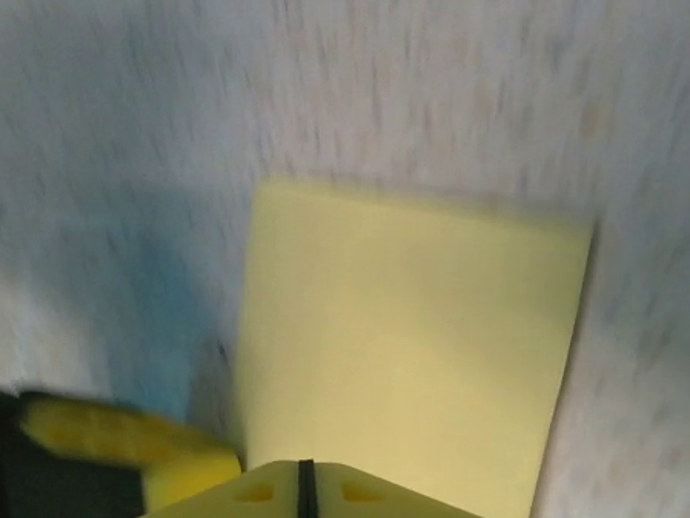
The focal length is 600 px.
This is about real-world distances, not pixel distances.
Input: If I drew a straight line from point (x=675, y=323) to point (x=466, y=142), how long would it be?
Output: 0.055 m.
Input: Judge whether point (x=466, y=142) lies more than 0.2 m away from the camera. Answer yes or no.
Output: No.
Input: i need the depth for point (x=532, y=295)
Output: 0.129 m.
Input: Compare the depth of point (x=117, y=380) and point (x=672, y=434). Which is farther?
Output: Point (x=117, y=380).
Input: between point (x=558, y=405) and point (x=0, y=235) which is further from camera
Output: Point (x=0, y=235).
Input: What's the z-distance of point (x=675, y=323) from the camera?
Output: 0.113 m.
